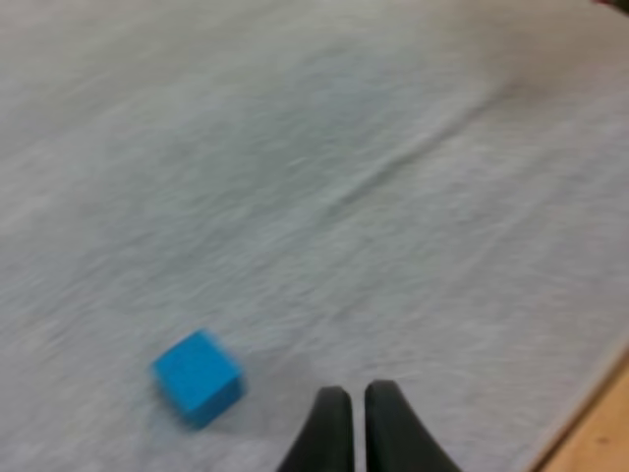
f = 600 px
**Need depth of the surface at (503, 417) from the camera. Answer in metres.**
0.362

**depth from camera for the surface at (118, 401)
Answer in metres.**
0.365

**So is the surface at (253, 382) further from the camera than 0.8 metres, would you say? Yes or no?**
No.

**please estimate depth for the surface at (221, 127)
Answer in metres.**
0.483

